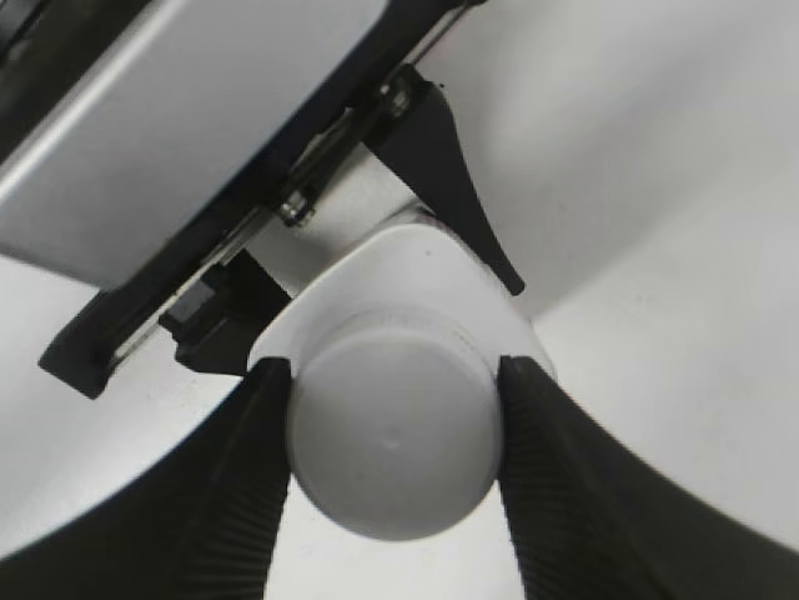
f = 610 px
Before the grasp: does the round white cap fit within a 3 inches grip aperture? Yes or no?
Yes
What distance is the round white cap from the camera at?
The camera is 4.0 inches from the round white cap.
